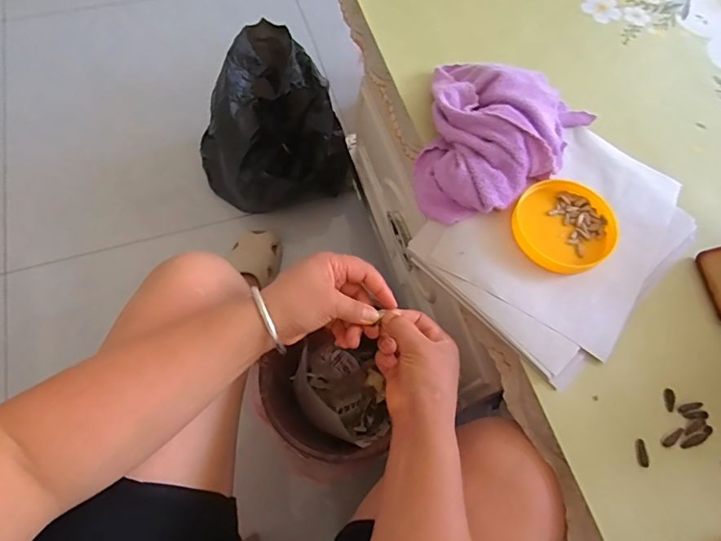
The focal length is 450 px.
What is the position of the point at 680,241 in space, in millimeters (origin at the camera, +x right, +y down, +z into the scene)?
(329, -30, 466)

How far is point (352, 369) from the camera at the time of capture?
2.373 feet

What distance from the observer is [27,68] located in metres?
1.223

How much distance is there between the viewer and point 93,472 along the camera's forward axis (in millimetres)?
344

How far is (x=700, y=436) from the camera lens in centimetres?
38.6

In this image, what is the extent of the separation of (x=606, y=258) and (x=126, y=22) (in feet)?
4.853

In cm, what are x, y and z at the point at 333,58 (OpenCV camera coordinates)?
(-8.1, -65.0, 138.8)

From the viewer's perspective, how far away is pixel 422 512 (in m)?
0.334

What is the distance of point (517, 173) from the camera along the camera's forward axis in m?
0.450

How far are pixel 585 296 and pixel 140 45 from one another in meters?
1.486

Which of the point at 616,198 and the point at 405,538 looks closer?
the point at 405,538

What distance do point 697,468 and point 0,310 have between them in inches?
45.49

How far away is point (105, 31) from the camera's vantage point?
132.0 cm

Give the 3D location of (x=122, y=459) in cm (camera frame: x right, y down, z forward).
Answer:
(-18.6, 14.8, 35.5)

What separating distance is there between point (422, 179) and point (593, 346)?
0.772 feet

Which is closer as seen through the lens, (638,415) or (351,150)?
(638,415)

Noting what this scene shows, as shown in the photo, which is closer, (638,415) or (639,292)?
(638,415)

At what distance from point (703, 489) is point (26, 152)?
4.992ft

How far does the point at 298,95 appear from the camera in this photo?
0.908m

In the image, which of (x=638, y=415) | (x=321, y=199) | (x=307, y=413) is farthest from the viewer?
(x=321, y=199)

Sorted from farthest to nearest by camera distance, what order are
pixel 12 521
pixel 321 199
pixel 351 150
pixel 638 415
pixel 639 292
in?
pixel 321 199 > pixel 351 150 > pixel 639 292 > pixel 638 415 > pixel 12 521

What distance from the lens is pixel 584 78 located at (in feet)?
1.923

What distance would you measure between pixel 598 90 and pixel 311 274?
45.4 cm
